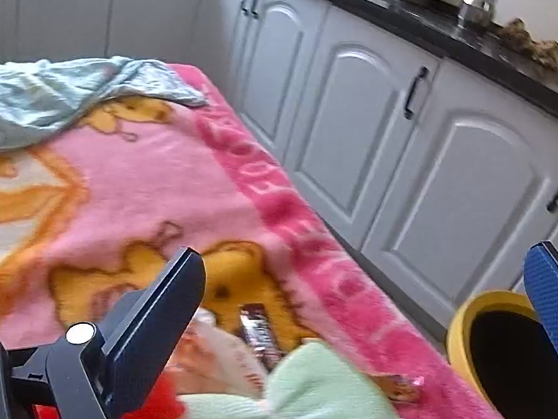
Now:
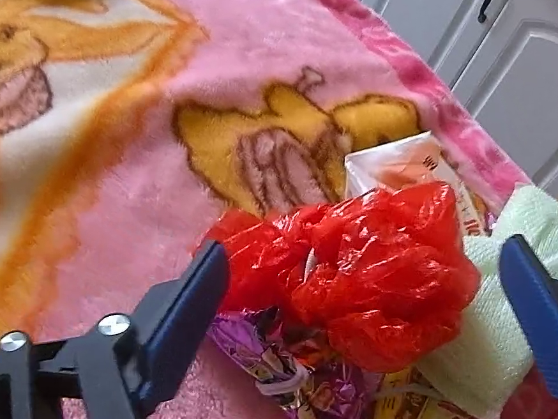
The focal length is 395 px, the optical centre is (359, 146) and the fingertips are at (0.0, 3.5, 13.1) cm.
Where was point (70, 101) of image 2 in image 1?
out of view
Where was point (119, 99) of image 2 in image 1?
[10, 264]
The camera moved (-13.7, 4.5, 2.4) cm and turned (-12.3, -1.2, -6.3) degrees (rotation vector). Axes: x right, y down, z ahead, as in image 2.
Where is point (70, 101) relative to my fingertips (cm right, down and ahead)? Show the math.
In image 1: out of view, so can't triangulate
Estimated depth ≈ 19.8 cm
Right of the camera ≈ -18.2 cm
Down from the camera ≈ -2.8 cm
Offset = (right, down, depth) - fingertips = (-18.2, -2.8, 19.8) - (0.0, 3.5, 13.1) = (-18.2, -6.3, 6.7) cm
Is that point where the fingertips would close? no
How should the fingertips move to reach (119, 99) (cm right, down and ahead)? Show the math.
In image 1: (10, 264)
Lens distortion: too large to triangulate
Estimated depth ≈ 21.0 cm
Right of the camera ≈ -14.9 cm
Down from the camera ≈ -2.9 cm
Offset = (right, down, depth) - fingertips = (-14.9, -2.9, 21.0) - (0.0, 3.5, 13.1) = (-14.9, -6.4, 7.9) cm
Is that point where the fingertips would close? no
